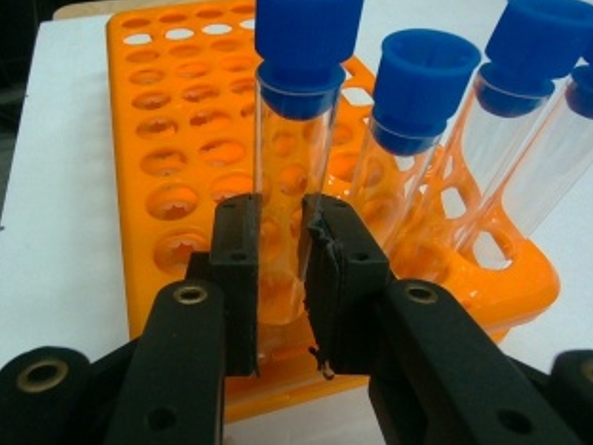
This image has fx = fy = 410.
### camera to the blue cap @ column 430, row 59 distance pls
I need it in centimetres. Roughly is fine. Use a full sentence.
From where the picture was taken, the blue cap @ column 430, row 59 is about 7 cm away.

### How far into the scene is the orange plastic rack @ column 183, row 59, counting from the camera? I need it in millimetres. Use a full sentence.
In this image, the depth of the orange plastic rack @ column 183, row 59 is roughly 213 mm.

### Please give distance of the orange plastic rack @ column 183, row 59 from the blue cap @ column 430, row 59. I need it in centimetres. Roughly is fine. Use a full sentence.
Going straight from the orange plastic rack @ column 183, row 59 to the blue cap @ column 430, row 59 covers 16 cm.

